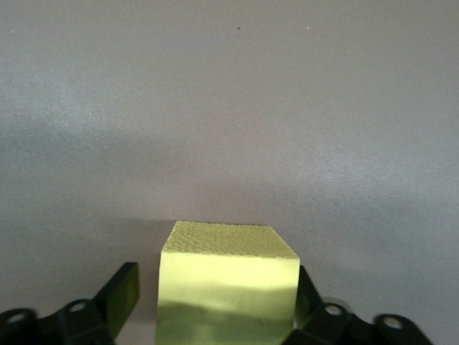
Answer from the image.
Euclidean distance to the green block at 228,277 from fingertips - 5.3 cm.
